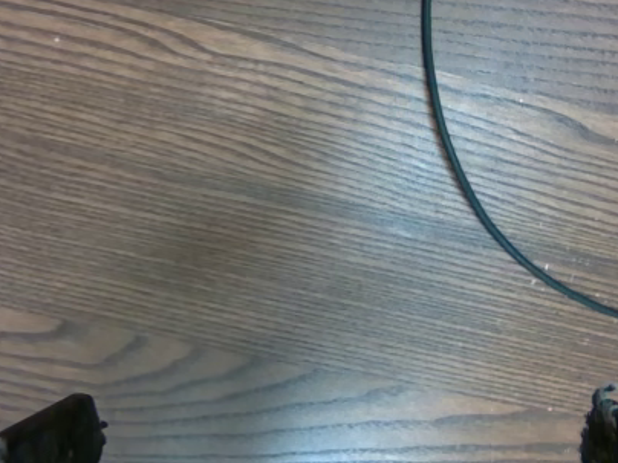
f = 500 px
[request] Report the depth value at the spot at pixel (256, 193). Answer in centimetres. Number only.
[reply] 25.8
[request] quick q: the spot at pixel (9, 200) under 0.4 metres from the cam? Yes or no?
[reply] Yes.
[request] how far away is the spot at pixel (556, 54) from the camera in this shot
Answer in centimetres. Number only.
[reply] 24.7
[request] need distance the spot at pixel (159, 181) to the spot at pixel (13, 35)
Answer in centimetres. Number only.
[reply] 9.9
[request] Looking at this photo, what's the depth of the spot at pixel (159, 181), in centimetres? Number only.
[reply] 25.9
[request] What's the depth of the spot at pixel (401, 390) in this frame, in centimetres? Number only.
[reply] 26.5
